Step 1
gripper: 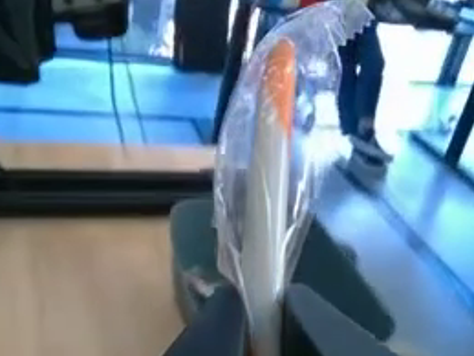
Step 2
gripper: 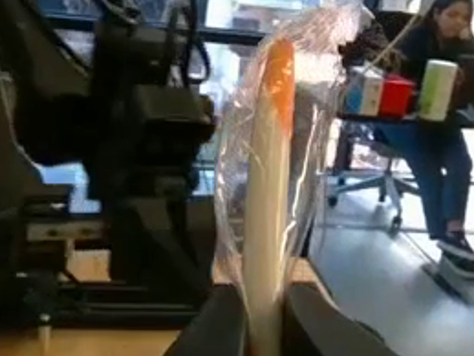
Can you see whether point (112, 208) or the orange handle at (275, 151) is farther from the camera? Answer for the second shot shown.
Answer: It would be point (112, 208).
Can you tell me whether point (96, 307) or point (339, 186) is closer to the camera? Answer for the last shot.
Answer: Point (96, 307) is the nearer one.
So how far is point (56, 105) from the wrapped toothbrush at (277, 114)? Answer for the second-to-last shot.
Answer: Somewhere around 306 centimeters.
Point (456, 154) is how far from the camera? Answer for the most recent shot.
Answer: 298 centimeters.
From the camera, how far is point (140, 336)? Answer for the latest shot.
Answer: Its depth is about 64 centimeters.
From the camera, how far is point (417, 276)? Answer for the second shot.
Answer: Looks like 288 centimeters.
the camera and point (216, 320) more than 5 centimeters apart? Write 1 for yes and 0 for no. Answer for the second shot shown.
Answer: 1
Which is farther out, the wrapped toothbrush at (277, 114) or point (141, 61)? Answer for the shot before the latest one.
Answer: Point (141, 61).
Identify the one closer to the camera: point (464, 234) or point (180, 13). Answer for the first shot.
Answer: Point (464, 234), it seems.
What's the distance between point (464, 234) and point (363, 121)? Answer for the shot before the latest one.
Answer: About 79 centimeters, straight-line.
